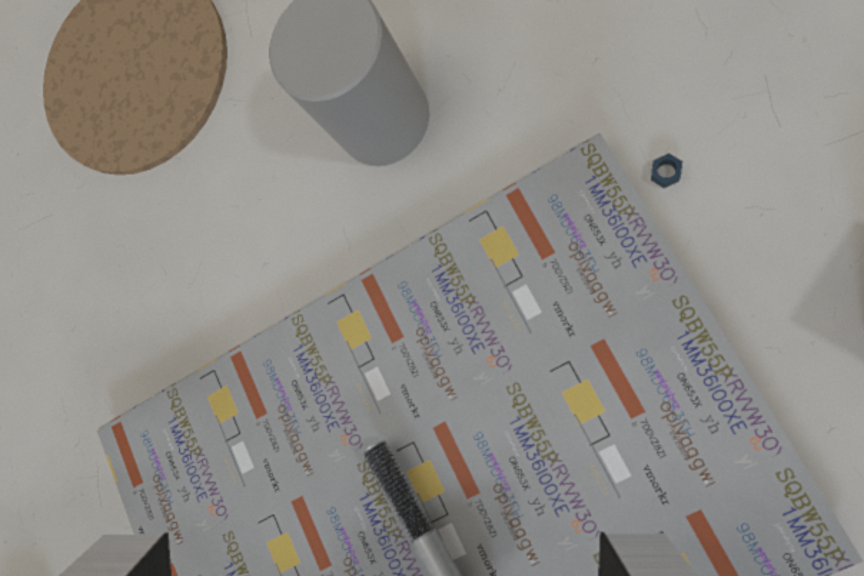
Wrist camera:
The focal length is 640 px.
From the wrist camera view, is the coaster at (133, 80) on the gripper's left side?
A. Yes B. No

A.

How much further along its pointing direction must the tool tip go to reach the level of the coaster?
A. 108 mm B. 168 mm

B.

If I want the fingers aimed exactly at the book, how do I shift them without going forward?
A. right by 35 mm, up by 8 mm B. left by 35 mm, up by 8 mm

A.

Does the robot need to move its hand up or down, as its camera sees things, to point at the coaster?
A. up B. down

A.

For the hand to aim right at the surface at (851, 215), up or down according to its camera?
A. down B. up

B.

